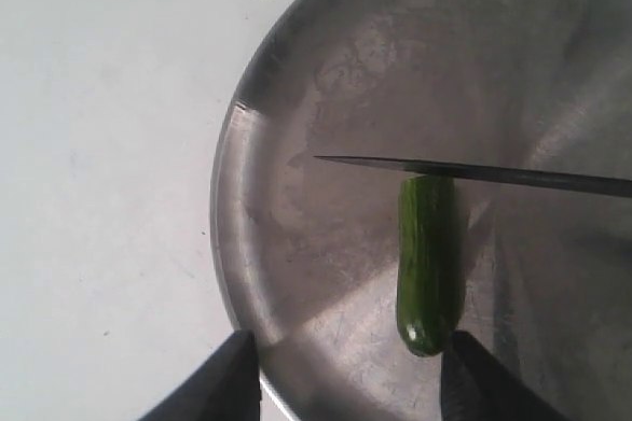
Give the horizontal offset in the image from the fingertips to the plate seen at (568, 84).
Best guess: 95 millimetres right.
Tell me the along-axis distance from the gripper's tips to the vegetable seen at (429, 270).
Roughly 90 millimetres ahead of the tips.
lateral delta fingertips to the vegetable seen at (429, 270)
Should be 32 millimetres right.
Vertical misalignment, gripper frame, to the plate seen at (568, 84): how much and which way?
49 millimetres up.
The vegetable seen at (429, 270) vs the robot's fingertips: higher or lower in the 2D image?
The vegetable seen at (429, 270) is higher in the 2D image.
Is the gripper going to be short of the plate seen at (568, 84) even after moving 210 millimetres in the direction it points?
No.
